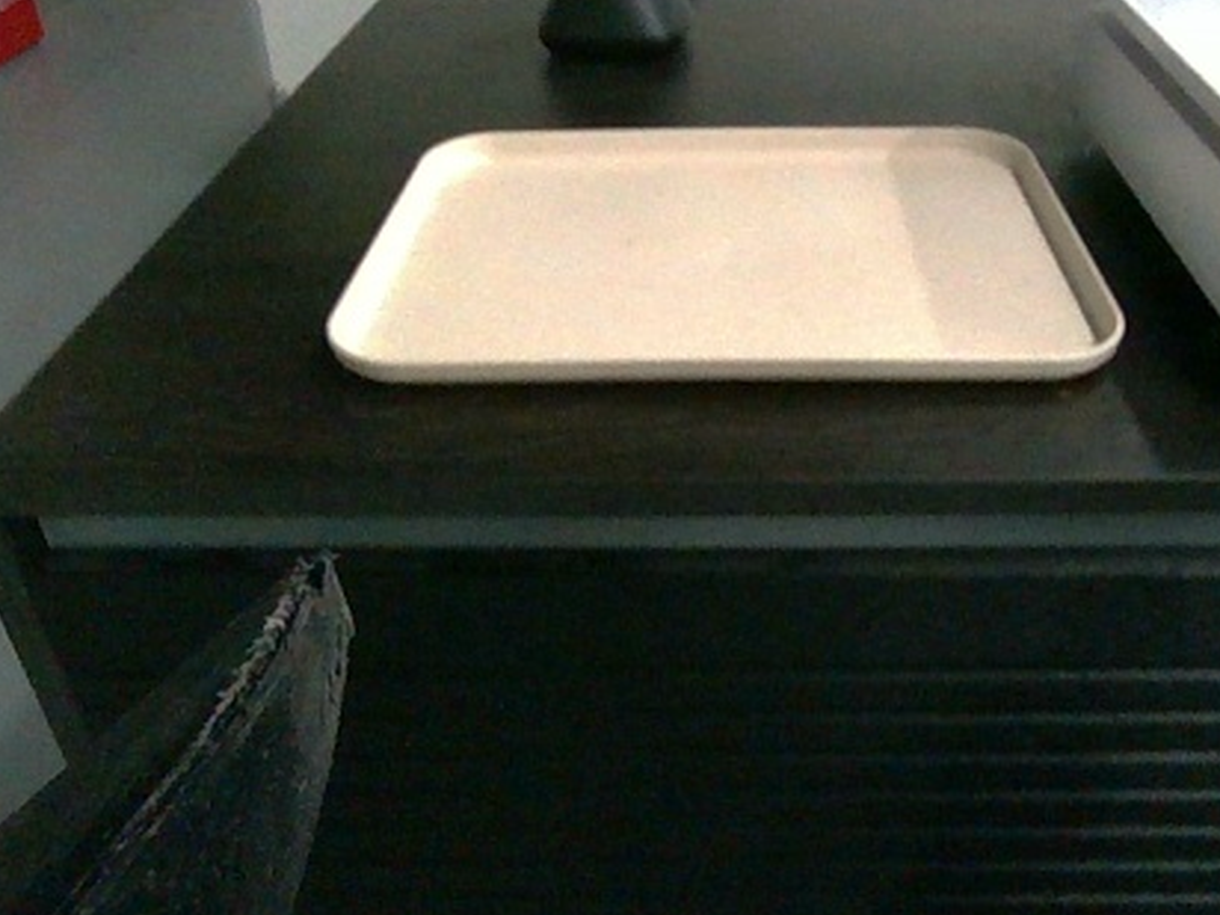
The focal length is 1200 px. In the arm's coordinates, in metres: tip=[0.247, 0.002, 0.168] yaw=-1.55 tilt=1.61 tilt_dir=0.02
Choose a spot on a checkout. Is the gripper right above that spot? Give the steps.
Checkout: pixel (336, 445)
Going straight down, the gripper lands: below the image
Offset right in the image: about -0.142 m
Offset up in the image: about 0.269 m
Image right, in the arm's axes = (cos(yaw), sin(yaw)) = (cos(-1.55), sin(-1.55)) = (0.021, -1.000)
Image up, in the arm's axes = (-sin(yaw), cos(yaw)) = (1.000, 0.021)
Move = offset right * image right + offset up * image up = -0.142 * (0.021, -1.000) + 0.269 * (1.000, 0.021) = (0.266, 0.148) m
New position = tip + move = (0.247, 0.002) + (0.266, 0.148) = (0.513, 0.150) m
Length of the move = sqrt(0.266^2 + 0.148^2) = 0.304 m
Lined up (within 0.02 m)? 0.304 >= 0.02, so no
